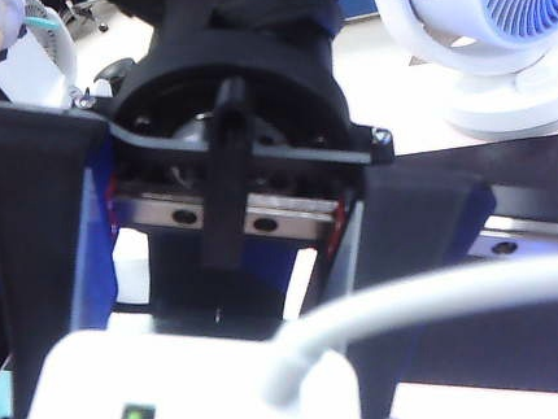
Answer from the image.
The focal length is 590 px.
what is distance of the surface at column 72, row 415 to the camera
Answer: 8 cm.
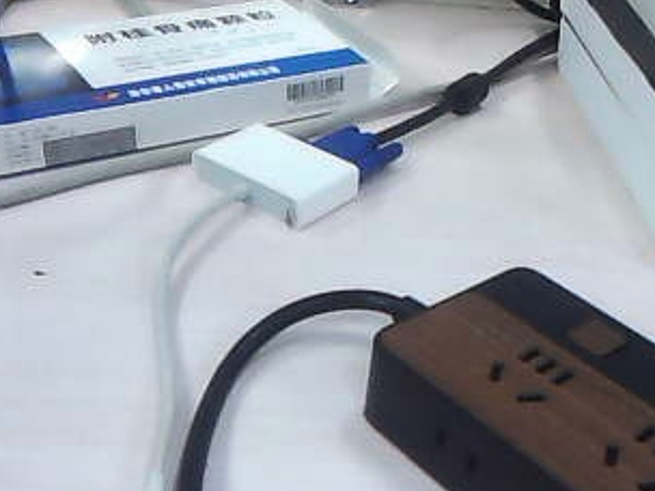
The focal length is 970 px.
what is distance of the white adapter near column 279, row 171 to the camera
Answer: 41 cm.
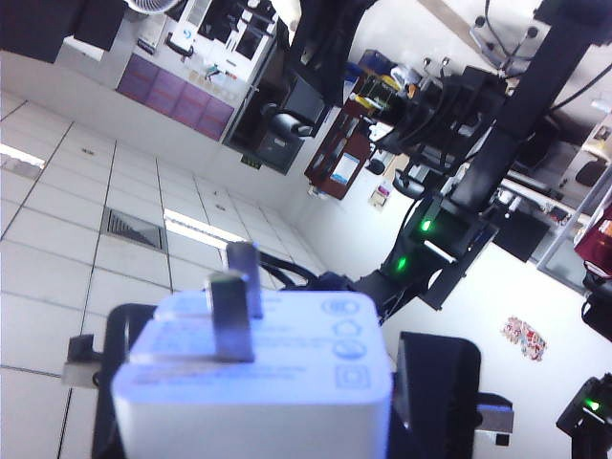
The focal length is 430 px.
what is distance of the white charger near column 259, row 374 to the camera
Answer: 7 cm.
